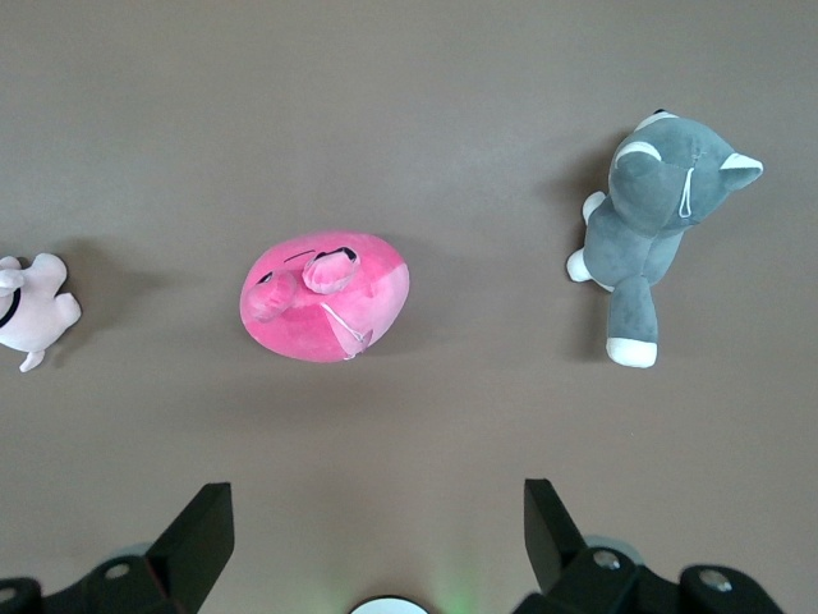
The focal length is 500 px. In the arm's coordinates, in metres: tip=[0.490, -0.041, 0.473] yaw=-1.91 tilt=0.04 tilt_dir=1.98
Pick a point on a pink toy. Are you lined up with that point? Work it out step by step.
Pink toy: at (329, 314)
Going straight down, the gripper lands at: (410, 302)
Error right in the image ≈ -0.077 m
Error up in the image ≈ 0.009 m, after correcting for the viewing angle (in raw pixels, the point is below the landing spot)
Image right, in the arm's axes = (cos(yaw), sin(yaw)) = (cos(-1.91), sin(-1.91)) = (-0.333, -0.943)
Image up, in the arm's axes = (-sin(yaw), cos(yaw)) = (0.943, -0.333)
Move = error right × image right + error up × image up = -0.077 × (-0.333, -0.943) + 0.009 × (0.943, -0.333) = (0.034, 0.070) m
New position = tip + move = (0.490, -0.041) + (0.034, 0.070) = (0.524, 0.029) m
Distance to move = √(0.034² + 0.070²) = 0.078 m
Lined up (within 0.02 m)? 0.078 ≥ 0.02, so no
